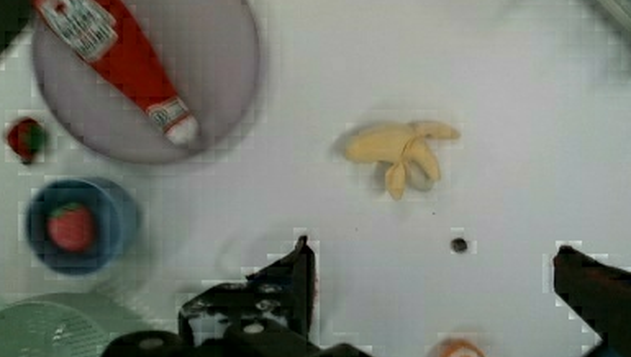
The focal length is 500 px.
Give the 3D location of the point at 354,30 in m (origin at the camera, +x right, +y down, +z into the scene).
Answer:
(0.039, -0.148, 0.502)

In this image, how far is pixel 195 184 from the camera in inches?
19.81

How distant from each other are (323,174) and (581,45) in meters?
0.287

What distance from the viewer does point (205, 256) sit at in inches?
19.72

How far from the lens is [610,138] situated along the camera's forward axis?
1.606 feet

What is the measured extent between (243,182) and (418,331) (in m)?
0.225

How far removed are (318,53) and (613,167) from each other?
31.2cm

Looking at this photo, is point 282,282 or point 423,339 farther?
point 423,339

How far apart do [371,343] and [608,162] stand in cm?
29.3

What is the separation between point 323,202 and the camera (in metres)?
0.499

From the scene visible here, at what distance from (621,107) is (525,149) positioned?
0.105 m

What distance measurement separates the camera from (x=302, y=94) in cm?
50.2

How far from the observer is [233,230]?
1.644ft

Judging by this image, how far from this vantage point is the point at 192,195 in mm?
503

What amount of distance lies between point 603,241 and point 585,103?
0.447 feet

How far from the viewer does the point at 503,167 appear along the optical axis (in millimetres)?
493

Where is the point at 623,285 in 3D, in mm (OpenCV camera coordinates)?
(81, 28, 132)

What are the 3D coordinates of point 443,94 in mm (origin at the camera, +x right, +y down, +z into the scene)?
(127, -84, 497)

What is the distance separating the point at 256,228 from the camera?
500 mm
